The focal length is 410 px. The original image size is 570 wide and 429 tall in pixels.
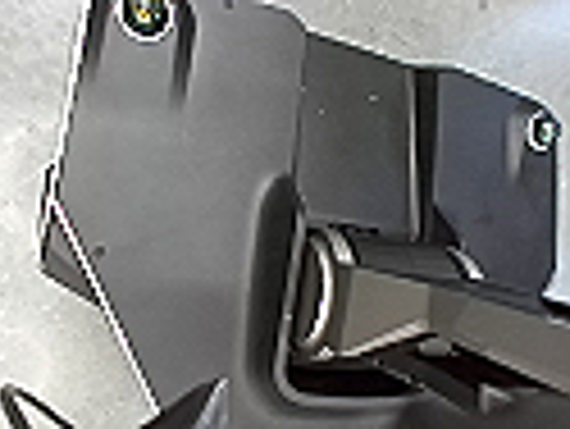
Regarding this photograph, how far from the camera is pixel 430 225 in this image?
1.702 feet

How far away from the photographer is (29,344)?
0.649 metres

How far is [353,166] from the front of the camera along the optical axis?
51.9 centimetres

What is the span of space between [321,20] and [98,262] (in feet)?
2.061

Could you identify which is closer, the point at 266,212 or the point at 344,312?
the point at 344,312

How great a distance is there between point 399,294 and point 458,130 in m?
0.325

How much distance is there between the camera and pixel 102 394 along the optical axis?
0.687 m

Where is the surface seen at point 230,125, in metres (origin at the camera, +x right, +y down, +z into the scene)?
(-0.056, -0.091, 0.422)

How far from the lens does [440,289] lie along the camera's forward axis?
26.9cm

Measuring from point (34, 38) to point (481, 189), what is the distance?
68.7cm

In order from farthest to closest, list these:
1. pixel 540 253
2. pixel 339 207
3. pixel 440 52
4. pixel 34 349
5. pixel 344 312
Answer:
pixel 440 52, pixel 34 349, pixel 540 253, pixel 339 207, pixel 344 312

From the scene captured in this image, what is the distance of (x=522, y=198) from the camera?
22.45 inches

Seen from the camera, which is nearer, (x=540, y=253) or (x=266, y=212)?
(x=266, y=212)

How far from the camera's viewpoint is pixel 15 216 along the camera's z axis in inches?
24.99

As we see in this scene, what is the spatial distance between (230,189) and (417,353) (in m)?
0.226

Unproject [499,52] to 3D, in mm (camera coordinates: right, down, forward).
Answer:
(488, -370, 945)

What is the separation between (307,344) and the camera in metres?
0.365

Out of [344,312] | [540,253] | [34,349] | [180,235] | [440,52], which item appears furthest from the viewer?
[440,52]

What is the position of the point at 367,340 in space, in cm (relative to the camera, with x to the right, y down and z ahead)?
(6.4, 9.8, 32.4)

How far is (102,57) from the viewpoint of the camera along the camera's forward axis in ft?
1.262

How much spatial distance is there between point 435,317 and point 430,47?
768 mm

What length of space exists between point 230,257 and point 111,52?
0.735ft

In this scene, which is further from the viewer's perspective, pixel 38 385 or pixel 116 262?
pixel 38 385
